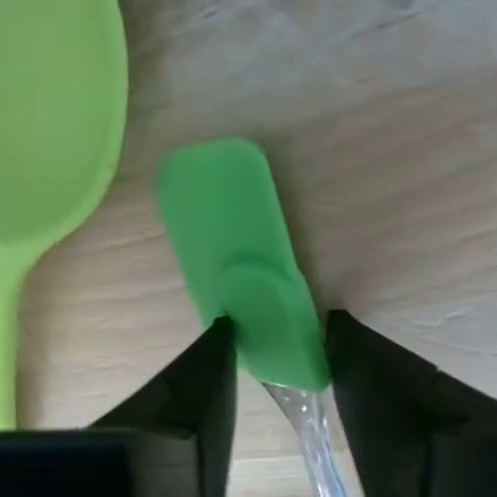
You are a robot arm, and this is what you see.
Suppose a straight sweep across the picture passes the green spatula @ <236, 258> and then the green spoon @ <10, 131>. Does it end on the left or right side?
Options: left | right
left

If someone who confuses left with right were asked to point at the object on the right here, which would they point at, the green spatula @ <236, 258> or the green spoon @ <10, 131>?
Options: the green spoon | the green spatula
the green spoon

